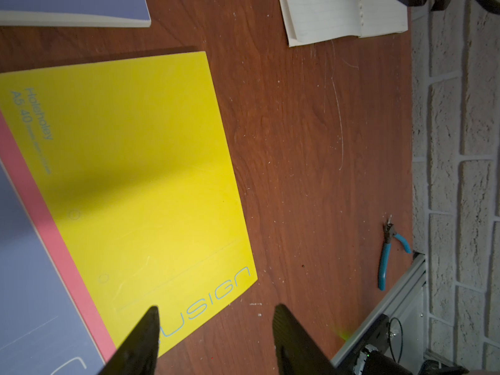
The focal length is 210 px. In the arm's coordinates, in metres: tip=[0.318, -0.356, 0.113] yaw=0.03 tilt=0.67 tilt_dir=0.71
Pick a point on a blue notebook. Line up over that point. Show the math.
Blue notebook: at (4, 323)
Spot straight below the gripper: (162, 249)
Error right in the image ≈ -0.097 m
Error up in the image ≈ -0.026 m
Image right, in the arm's axes = (cos(yaw), sin(yaw)) = (cos(0.03), sin(0.03)) = (1.000, 0.030)
Image up, in the arm's axes = (-sin(yaw), cos(yaw)) = (-0.030, 1.000)
Move = error right × image right + error up × image up = -0.097 × (1.000, 0.030) + (-0.026) × (-0.030, 1.000) = (-0.096, -0.029) m
New position = tip + move = (0.318, -0.356) + (-0.096, -0.029) = (0.222, -0.385) m
Distance to move = √((-0.096)² + (-0.029)²) = 0.100 m
Lined up before the move (within 0.02 m)? 0.100 ≥ 0.02, so no
